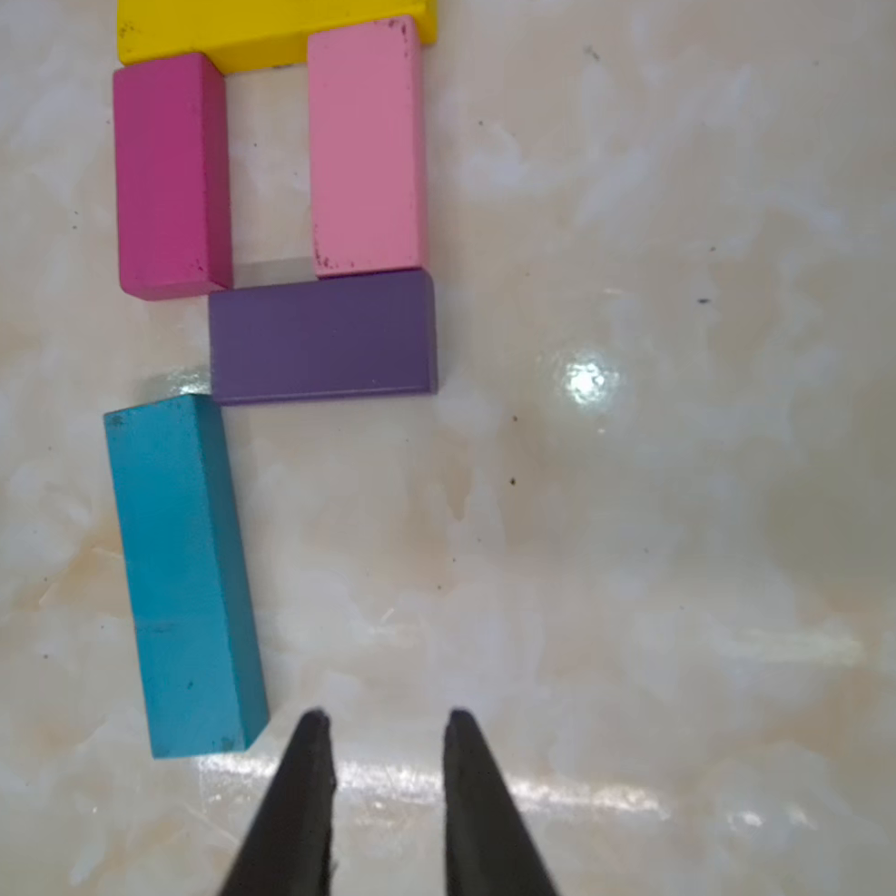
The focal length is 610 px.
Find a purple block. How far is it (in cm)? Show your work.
Location: (335, 337)
Opposite edges: (212, 344), (435, 330)
Span in pixels = √((435 - 212)² + (344 - 330)²) = 223 px
Physical span ≈ 6.2 cm
Distance = focal length · physical span / span in pixels = 610 · 6.2 / 223 = 17.0 cm
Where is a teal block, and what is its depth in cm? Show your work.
Location: (201, 674)
Opposite edges: (128, 585), (245, 568)
Span in pixels = √((245 - 128)² + (585 - 568)²) = 118 px
Physical span ≈ 3.3 cm
Distance = focal length · physical span / span in pixels = 610 · 3.3 / 118 = 17.1 cm
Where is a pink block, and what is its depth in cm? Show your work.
Location: (365, 61)
Opposite edges: (361, 24), (372, 271)
Span in pixels = √((372 - 361)² + (271 - 24)²) = 247 px
Physical span ≈ 6.3 cm
Distance = focal length · physical span / span in pixels = 610 · 6.3 / 247 = 15.6 cm
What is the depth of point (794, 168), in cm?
15.3
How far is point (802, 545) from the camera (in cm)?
14.9
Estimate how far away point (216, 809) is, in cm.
18.0
